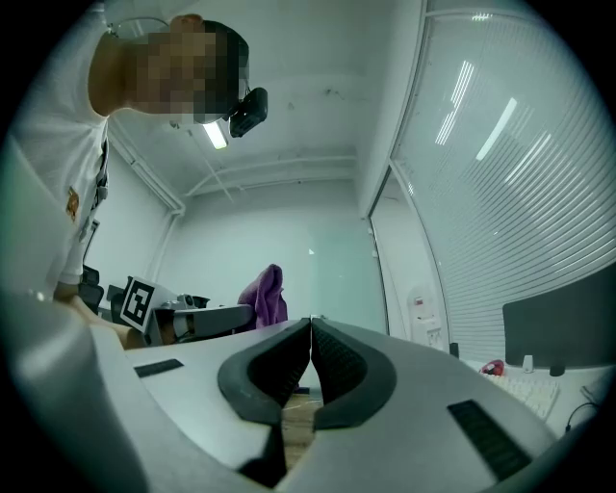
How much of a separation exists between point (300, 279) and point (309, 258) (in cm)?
30.4

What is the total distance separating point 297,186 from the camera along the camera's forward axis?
2.575m

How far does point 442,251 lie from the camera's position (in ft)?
2.245

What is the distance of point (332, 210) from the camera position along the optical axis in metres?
2.220

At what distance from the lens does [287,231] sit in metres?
2.156

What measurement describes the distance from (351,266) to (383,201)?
1564mm

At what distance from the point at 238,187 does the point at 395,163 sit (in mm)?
2674

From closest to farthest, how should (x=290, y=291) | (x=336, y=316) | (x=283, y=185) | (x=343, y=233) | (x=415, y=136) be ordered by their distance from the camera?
(x=415, y=136) → (x=336, y=316) → (x=290, y=291) → (x=343, y=233) → (x=283, y=185)

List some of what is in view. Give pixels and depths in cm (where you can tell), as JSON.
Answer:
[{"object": "cloth", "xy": [268, 298], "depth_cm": 16.4}, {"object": "keyboard", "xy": [529, 384]}]

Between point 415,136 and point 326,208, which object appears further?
point 326,208

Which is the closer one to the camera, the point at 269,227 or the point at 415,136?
the point at 415,136

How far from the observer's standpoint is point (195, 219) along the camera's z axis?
2516 millimetres

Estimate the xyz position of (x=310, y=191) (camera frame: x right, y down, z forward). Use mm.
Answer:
(-1, -988, 2487)

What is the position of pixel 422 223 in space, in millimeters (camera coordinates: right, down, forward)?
(775, -158, 857)

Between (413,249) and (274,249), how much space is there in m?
2.153

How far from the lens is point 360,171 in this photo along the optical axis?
210.6cm

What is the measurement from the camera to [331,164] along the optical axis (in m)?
2.420

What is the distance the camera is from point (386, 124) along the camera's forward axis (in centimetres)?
110.6
